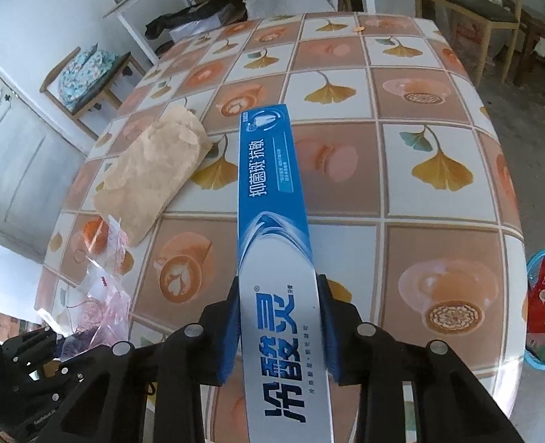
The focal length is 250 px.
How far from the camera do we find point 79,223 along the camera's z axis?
27.7 centimetres

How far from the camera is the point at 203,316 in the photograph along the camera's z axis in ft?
0.290

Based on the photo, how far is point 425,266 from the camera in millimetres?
133

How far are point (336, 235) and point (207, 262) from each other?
0.097m

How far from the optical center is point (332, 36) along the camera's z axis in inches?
11.27

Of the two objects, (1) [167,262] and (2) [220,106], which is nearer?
(1) [167,262]

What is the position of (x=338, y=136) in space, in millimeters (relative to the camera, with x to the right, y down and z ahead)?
(56, -72, 198)

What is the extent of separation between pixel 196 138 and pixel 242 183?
0.488 feet

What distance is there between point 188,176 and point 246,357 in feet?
0.607

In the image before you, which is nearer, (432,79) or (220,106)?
(432,79)

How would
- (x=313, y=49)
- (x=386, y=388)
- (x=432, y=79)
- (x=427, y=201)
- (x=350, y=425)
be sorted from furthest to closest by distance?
(x=313, y=49) > (x=432, y=79) > (x=427, y=201) > (x=350, y=425) > (x=386, y=388)

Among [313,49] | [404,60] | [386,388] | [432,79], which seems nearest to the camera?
[386,388]

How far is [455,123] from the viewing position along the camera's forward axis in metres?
0.167

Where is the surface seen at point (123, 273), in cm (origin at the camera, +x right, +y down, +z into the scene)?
(-14.7, 5.0, 20.9)

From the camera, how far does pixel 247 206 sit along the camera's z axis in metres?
0.125

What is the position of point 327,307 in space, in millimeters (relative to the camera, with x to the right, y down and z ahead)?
(22, 34, 91)

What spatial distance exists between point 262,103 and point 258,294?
0.717 feet

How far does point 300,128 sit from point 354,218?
4.05 inches

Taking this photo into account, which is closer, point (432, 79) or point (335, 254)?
point (335, 254)

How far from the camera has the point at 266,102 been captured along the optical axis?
249 millimetres

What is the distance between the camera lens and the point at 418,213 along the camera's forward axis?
148mm

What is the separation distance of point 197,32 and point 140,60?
0.502m

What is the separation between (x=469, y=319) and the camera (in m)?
0.108
